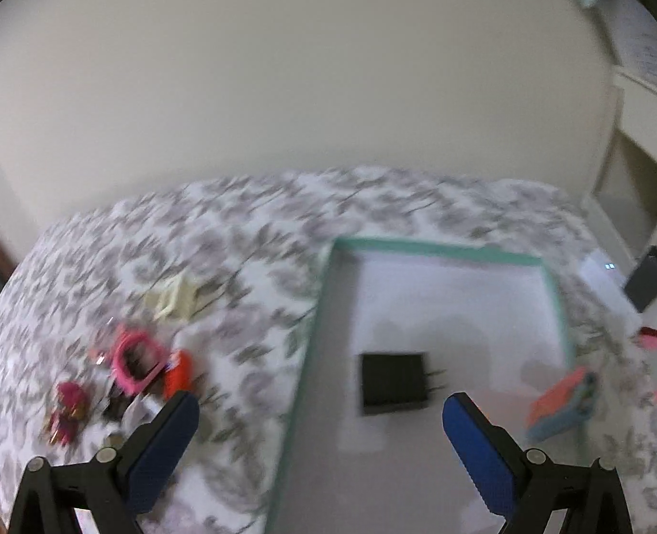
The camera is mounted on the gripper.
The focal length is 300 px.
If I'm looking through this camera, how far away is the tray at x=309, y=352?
~22.9 centimeters.
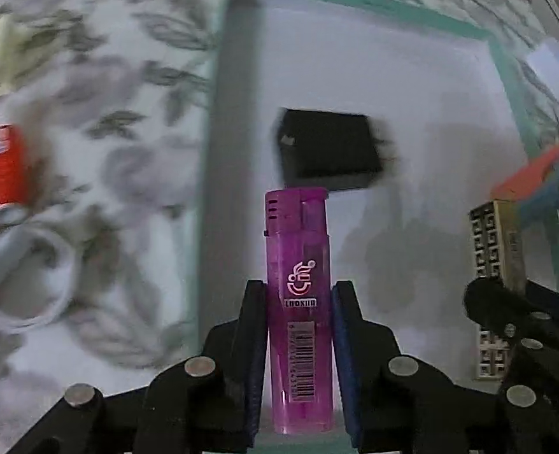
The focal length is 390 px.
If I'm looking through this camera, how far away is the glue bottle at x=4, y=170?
~16.9 centimeters.
